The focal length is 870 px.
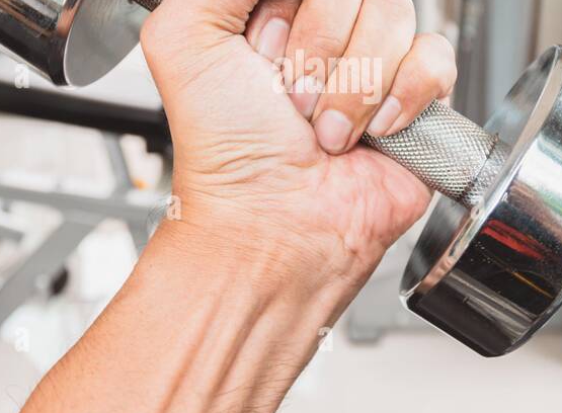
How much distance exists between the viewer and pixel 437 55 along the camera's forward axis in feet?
2.16

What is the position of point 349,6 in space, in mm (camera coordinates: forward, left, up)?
(641, -52, 151)

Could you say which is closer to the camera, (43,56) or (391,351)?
(43,56)

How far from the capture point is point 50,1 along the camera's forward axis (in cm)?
67

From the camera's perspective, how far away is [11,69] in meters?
1.94

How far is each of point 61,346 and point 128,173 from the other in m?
0.48

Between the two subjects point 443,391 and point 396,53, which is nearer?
point 396,53

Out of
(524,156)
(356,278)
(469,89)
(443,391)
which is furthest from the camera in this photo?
(469,89)

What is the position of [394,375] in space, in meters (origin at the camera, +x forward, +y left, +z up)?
(2.20, -0.29, -0.42)

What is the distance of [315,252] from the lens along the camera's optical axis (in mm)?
699

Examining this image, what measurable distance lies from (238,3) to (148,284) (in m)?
0.22

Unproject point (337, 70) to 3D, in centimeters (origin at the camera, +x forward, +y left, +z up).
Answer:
(64, -4, 10)

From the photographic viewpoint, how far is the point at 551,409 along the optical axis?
6.73ft

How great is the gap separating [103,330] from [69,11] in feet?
0.80

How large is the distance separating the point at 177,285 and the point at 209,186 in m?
0.08

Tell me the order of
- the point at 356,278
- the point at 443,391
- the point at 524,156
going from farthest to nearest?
the point at 443,391, the point at 356,278, the point at 524,156

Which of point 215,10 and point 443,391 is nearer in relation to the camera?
point 215,10

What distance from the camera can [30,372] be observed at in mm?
2221

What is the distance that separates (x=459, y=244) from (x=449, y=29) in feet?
11.6

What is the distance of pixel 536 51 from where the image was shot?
10.6 ft

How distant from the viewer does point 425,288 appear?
67 cm

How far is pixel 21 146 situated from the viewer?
12.2 feet

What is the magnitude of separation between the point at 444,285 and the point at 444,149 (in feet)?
0.35
